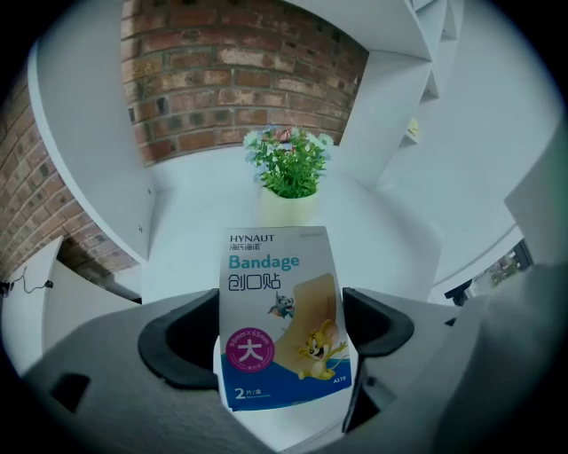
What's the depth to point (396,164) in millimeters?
522 millimetres

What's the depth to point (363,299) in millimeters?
73 millimetres

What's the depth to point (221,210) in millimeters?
288 millimetres

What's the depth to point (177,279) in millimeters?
179 millimetres

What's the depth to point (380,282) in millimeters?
232 millimetres

